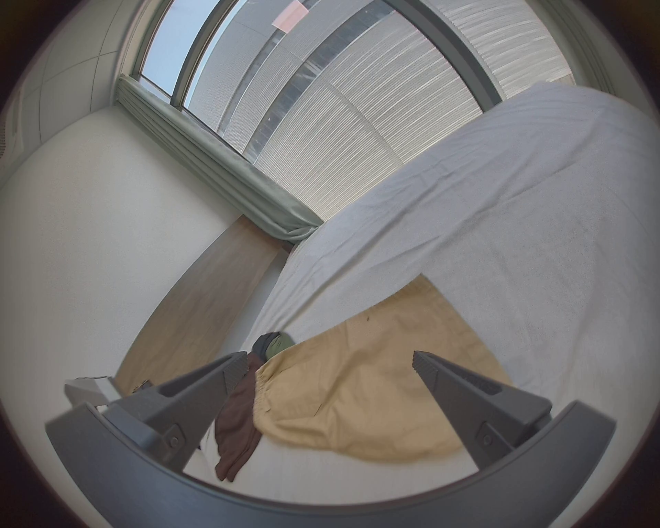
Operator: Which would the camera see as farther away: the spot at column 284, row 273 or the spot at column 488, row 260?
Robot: The spot at column 284, row 273.
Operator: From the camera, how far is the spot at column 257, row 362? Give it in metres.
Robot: 0.495 m.
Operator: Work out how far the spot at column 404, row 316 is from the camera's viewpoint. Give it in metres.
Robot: 0.289 m.
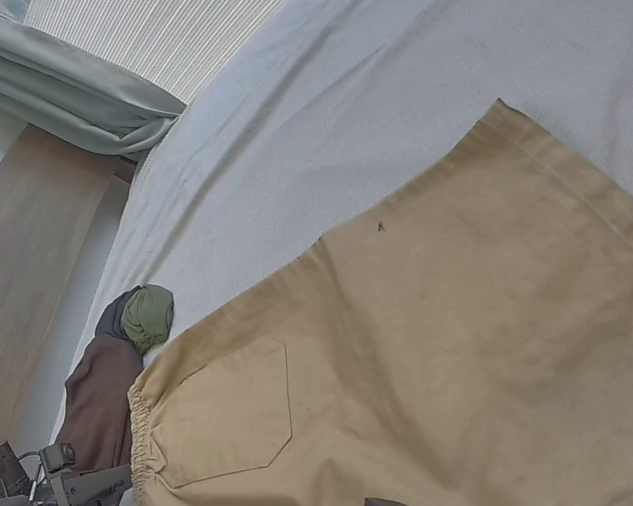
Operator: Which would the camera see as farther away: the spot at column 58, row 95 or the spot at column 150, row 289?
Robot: The spot at column 58, row 95.
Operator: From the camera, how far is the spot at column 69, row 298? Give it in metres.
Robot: 0.918 m.
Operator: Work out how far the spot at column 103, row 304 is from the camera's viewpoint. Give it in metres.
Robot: 0.803 m.
